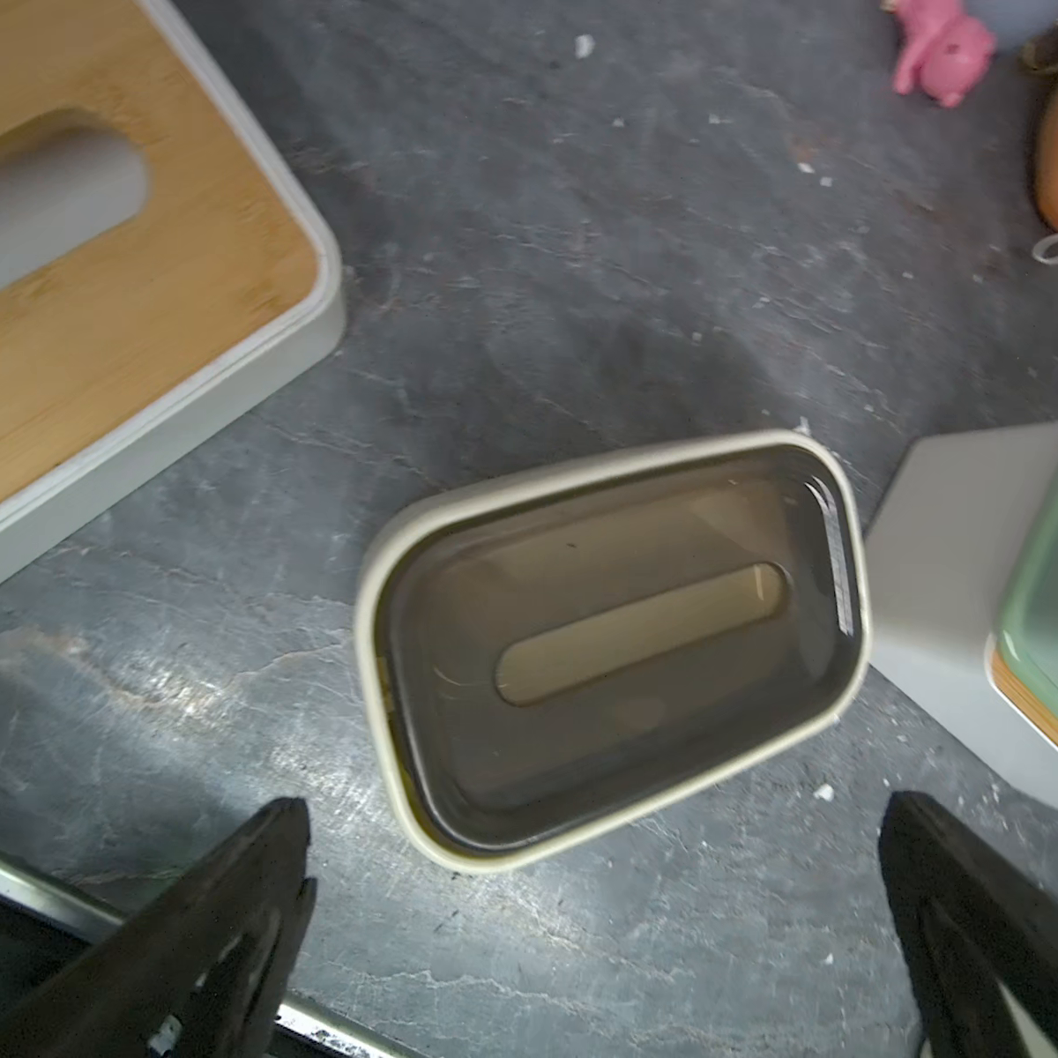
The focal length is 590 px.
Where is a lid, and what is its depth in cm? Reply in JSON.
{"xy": [610, 633], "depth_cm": 21.5}
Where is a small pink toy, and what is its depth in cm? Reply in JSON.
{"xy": [945, 38], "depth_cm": 32.2}
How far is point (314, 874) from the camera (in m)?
0.239
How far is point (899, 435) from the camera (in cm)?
34.7
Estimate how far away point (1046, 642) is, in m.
0.231
